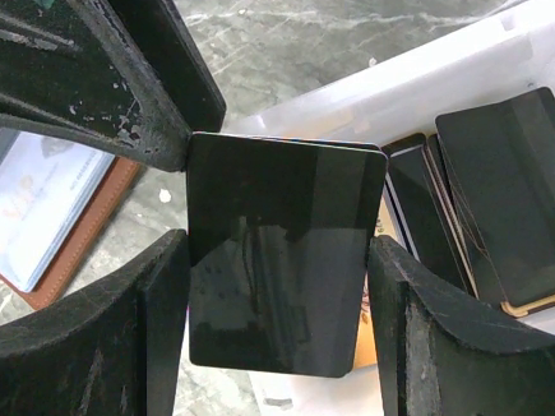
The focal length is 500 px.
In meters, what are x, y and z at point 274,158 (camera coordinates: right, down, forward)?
(-0.001, -0.013, 0.134)

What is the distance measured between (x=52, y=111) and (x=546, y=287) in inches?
7.64

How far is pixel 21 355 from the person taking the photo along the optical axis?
6.4cm

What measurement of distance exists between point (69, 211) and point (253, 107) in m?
0.114

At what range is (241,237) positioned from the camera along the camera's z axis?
0.145 meters

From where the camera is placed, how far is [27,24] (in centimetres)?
12.2

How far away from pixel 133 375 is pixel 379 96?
0.122m

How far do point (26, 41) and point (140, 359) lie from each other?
8.0 centimetres

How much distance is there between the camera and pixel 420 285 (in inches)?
3.87

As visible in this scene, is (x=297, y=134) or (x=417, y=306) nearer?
(x=417, y=306)

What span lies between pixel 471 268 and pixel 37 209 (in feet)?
0.749

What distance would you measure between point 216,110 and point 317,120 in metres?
0.041

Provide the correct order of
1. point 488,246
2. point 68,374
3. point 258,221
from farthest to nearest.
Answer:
1. point 488,246
2. point 258,221
3. point 68,374

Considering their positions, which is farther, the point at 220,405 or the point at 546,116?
the point at 220,405

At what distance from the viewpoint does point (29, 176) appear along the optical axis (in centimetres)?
28.6

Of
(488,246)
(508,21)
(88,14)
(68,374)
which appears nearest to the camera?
(68,374)

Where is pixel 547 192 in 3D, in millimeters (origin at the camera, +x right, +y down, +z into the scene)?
(116, -7, 208)

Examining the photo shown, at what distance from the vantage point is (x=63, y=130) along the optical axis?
132mm

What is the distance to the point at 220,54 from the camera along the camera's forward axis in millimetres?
275

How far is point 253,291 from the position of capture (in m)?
0.151

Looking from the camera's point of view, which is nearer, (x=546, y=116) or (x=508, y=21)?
(x=508, y=21)

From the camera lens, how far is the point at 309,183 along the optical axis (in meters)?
0.137

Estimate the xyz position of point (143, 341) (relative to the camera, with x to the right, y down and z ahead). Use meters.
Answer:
(-0.027, 0.027, 0.104)
